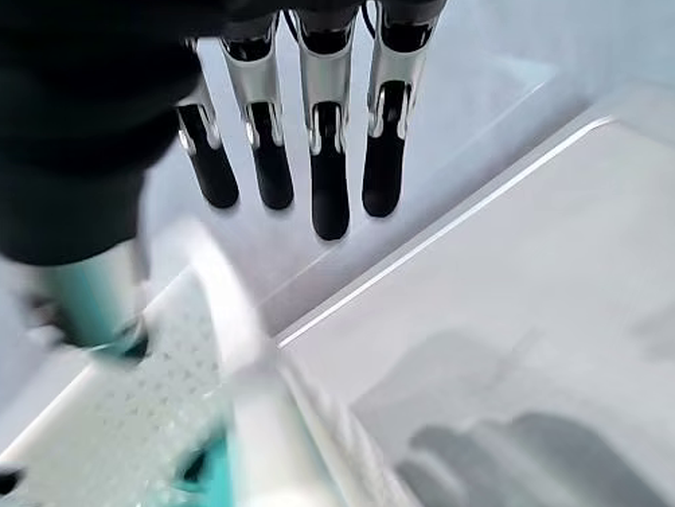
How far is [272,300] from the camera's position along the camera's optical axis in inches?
19.62

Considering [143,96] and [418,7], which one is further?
[418,7]

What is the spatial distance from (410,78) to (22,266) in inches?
5.02

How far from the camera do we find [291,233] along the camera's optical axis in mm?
466

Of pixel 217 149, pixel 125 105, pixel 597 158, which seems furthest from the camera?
pixel 597 158

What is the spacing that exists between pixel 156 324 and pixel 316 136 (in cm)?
17.6

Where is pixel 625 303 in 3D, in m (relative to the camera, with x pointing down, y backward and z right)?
(0.024, -0.211, 0.139)

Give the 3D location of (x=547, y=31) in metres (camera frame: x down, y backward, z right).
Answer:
(-0.184, -0.368, 0.174)

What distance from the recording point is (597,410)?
17.8 cm

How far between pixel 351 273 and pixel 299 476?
0.35m

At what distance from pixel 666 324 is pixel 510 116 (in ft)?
0.85

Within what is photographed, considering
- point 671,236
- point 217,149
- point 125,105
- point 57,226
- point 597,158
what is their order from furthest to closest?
point 597,158, point 671,236, point 217,149, point 57,226, point 125,105

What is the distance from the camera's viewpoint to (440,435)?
21.0cm

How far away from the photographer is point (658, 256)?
0.729ft

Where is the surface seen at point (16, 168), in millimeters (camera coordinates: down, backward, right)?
(-16, -80, -62)

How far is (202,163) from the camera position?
169mm

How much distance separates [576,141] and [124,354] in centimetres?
39.9

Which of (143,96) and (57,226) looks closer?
(143,96)

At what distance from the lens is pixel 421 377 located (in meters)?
0.25

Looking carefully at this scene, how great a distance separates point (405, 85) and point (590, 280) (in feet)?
0.53

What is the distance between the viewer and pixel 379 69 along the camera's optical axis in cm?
14.3

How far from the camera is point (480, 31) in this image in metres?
0.37

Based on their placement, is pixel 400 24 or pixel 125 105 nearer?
pixel 125 105
